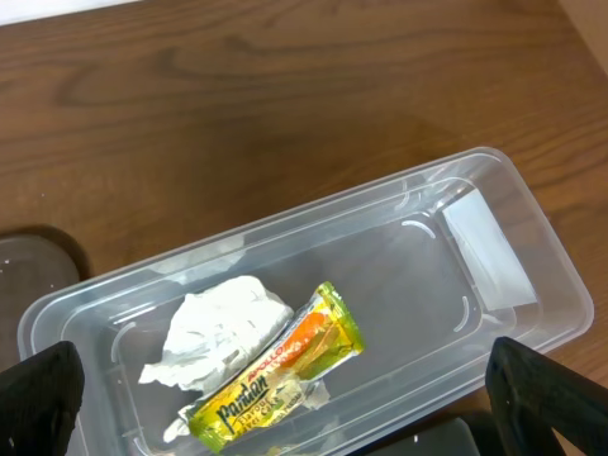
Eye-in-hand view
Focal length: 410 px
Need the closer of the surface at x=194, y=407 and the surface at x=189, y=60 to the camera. surface at x=194, y=407
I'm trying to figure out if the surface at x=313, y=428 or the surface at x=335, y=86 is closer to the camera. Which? surface at x=313, y=428
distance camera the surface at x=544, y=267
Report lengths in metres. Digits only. 0.282
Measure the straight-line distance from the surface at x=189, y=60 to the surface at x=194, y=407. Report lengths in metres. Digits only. 0.304
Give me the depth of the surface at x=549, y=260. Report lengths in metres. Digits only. 0.277
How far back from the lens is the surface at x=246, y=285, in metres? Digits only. 0.304
